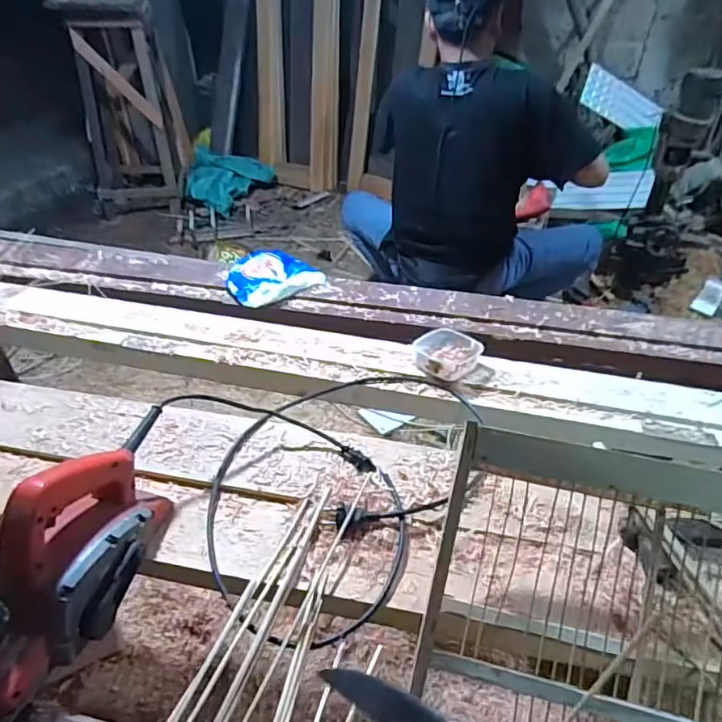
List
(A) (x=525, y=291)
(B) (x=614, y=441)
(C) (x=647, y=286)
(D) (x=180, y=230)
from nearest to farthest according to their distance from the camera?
(B) (x=614, y=441) → (A) (x=525, y=291) → (C) (x=647, y=286) → (D) (x=180, y=230)

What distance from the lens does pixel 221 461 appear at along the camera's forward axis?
0.730 m

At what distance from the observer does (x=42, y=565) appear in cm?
49.4

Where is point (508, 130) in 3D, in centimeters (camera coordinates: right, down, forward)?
(37.2, -57.5, 142.5)

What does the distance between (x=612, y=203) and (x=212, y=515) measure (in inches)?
90.15

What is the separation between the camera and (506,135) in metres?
1.432

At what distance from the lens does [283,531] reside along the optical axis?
64.9 cm

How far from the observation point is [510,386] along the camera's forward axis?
2.828ft

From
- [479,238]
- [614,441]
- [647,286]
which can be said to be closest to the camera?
[614,441]

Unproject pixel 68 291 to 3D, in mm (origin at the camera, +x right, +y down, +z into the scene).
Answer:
(-576, -134, 1099)

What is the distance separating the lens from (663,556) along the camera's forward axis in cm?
59.4

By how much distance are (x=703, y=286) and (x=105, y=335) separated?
2.228 meters

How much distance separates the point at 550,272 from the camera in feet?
5.754

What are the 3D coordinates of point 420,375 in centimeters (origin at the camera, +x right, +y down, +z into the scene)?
(9.6, 2.5, 88.0)

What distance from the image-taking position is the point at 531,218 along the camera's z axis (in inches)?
80.11

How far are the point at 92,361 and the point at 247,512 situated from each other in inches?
56.05

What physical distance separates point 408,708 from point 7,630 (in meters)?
0.417

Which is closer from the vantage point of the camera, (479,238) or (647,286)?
(479,238)

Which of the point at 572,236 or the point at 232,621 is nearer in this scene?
the point at 232,621

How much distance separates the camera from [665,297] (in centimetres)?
216.4

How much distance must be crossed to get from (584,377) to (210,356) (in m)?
0.616

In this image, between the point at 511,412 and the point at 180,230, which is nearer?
the point at 511,412

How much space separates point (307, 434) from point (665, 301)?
75.58 inches
